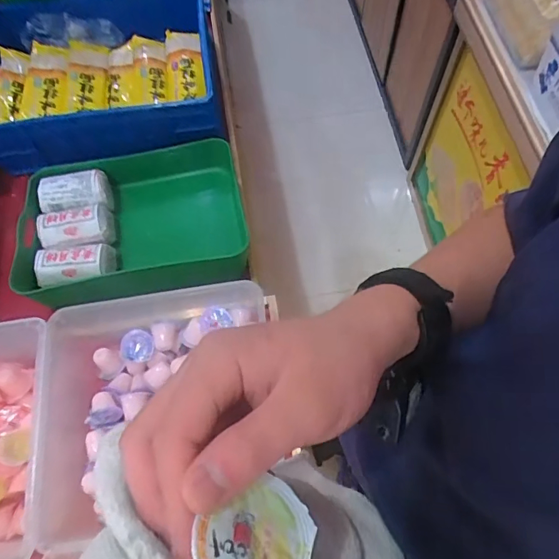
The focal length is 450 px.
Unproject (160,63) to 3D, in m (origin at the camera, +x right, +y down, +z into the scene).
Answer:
(-0.257, -0.467, 0.981)

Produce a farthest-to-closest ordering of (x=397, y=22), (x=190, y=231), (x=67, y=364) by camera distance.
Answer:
(x=397, y=22) → (x=190, y=231) → (x=67, y=364)

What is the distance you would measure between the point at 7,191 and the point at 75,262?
31.2 centimetres

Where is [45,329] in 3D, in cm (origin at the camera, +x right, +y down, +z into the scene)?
(-31.6, 6.7, 61.2)

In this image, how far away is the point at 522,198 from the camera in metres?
0.33

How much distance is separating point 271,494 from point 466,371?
14.4 centimetres

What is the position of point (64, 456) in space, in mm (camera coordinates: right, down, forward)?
(-292, 239, 615)

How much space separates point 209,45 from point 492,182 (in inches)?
28.67

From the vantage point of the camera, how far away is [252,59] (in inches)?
85.39

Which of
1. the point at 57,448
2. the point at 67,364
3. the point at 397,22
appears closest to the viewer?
the point at 57,448

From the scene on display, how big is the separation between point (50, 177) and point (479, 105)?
982 mm

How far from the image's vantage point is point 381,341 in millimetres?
229

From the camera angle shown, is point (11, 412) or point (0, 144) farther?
point (0, 144)

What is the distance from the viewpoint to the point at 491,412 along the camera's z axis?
0.22 meters

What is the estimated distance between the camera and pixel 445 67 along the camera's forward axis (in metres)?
1.24

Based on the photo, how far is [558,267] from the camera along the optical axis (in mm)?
228

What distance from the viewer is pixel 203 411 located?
18.0 centimetres

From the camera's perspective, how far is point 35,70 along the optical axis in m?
0.96

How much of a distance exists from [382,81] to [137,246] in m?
1.48

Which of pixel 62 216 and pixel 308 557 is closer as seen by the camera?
pixel 308 557

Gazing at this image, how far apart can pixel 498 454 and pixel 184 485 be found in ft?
0.47

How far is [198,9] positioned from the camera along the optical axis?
0.99 metres
